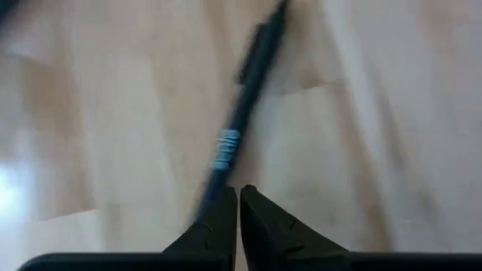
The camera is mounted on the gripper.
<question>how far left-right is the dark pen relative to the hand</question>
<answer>right: 0.013 meters</answer>
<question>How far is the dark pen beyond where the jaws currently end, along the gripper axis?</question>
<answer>0.035 meters</answer>
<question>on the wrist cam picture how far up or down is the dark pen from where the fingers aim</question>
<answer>up: 0.065 meters</answer>
